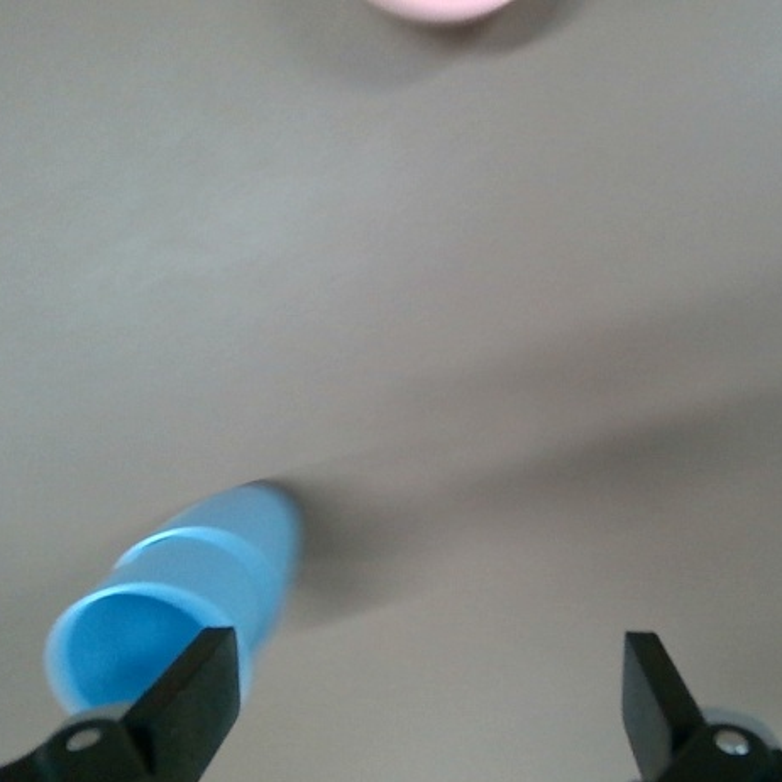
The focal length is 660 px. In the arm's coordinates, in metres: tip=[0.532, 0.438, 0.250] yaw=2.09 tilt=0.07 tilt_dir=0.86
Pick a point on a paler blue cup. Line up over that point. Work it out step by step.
Paler blue cup: at (217, 566)
Spot straight below the gripper: (449, 430)
Offset right in the image ~ -0.103 m
Offset up in the image ~ -0.032 m
Image right, in the arm's axes = (cos(yaw), sin(yaw)) = (cos(2.09), sin(2.09)) = (-0.496, 0.868)
Image up, in the arm's axes = (-sin(yaw), cos(yaw)) = (-0.868, -0.496)
Move = offset right * image right + offset up * image up = -0.103 * (-0.496, 0.868) + (-0.032) * (-0.868, -0.496) = (0.079, -0.074) m
Target = tip + move = (0.532, 0.438) + (0.079, -0.074) = (0.611, 0.364) m
Length of the move = sqrt(0.079**2 + (-0.074)**2) = 0.108 m
Lined up before the move (within 0.02 m)? 0.108 >= 0.02, so no
